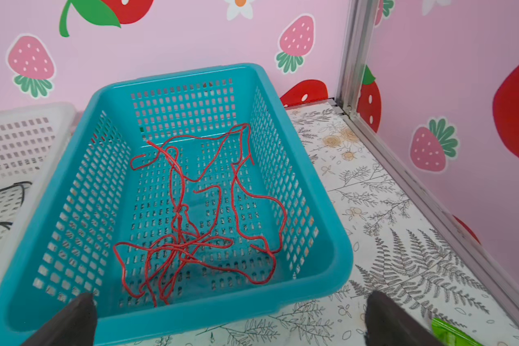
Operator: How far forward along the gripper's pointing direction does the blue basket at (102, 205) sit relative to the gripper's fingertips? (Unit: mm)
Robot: 213 mm
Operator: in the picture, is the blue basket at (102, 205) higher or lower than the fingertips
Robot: higher
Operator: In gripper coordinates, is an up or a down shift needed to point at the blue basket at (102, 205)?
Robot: down
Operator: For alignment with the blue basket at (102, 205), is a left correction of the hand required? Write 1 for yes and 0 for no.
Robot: 1
